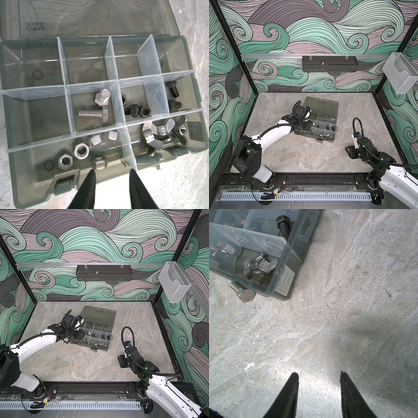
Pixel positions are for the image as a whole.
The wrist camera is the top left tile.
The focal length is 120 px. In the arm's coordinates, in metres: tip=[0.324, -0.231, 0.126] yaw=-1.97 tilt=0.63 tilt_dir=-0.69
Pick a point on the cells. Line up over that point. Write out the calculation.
Cells: pixel (86, 59)
Spot straight below the gripper: (97, 147)
Error right in the image ≈ -0.022 m
Error up in the image ≈ 0.150 m
Image right, in the arm's axes = (cos(yaw), sin(yaw)) = (cos(-1.97), sin(-1.97)) = (-0.389, -0.921)
Image up, in the arm's axes = (-sin(yaw), cos(yaw)) = (0.921, -0.389)
Move = error right * image right + error up * image up = -0.022 * (-0.389, -0.921) + 0.150 * (0.921, -0.389) = (0.147, -0.038) m
New position = tip + move = (0.324, -0.231) + (0.147, -0.038) = (0.471, -0.269) m
Length of the move = sqrt(0.147^2 + (-0.038)^2) = 0.152 m
Lined up before the move (within 0.02 m)? 0.152 >= 0.02, so no
